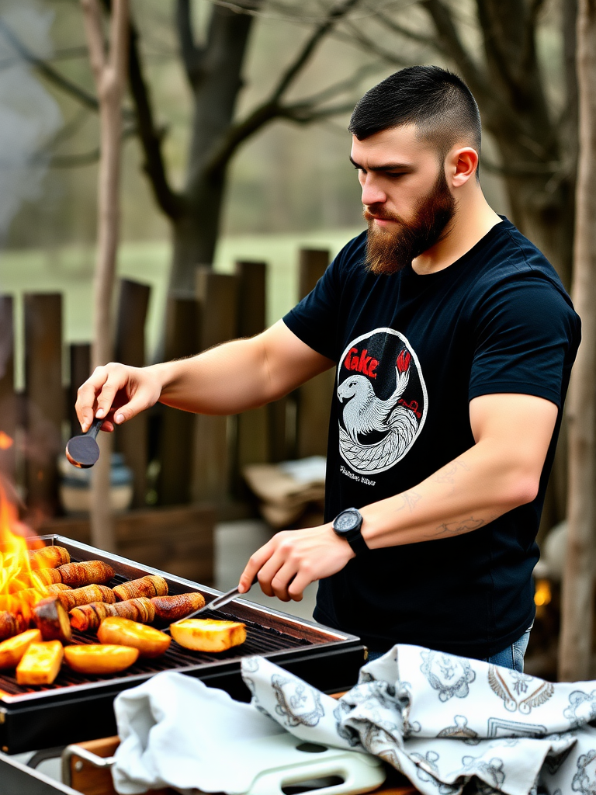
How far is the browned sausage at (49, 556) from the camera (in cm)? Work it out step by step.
Edges: (30, 561), (69, 554)
True size ≈ 8.7 cm
Apparent size = √((69 - 30)² + (561 - 554)²) = 40 px
Focal length ≈ 1020 px
Depth = focal length × true size / apparent size = 1020 × 8.7 / 40 = 221.8 cm
